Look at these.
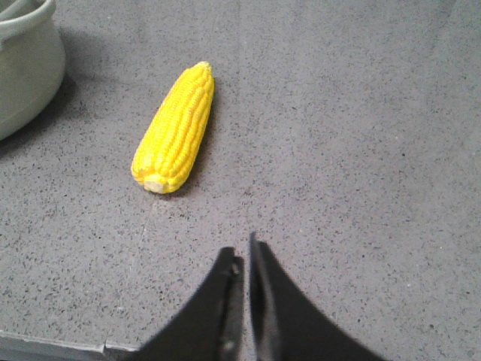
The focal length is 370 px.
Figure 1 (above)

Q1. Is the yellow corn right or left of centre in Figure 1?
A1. Left.

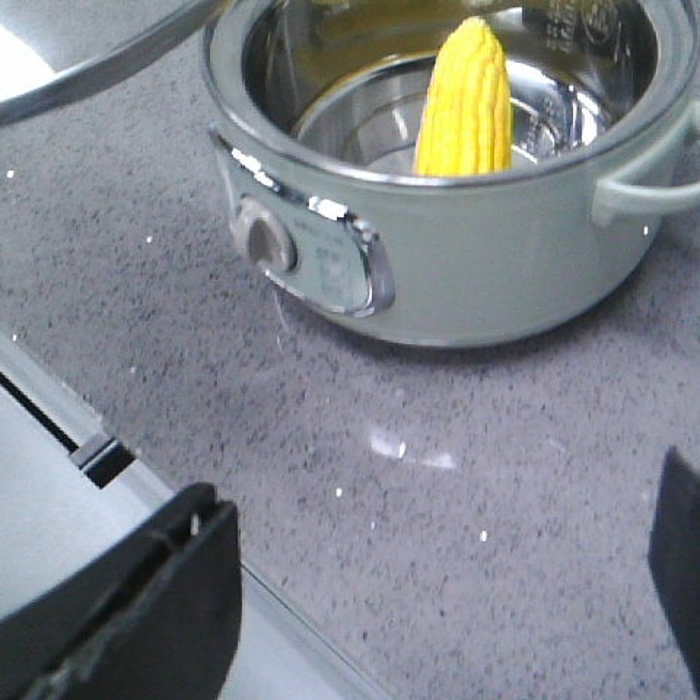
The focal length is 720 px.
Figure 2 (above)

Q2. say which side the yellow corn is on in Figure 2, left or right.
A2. Right.

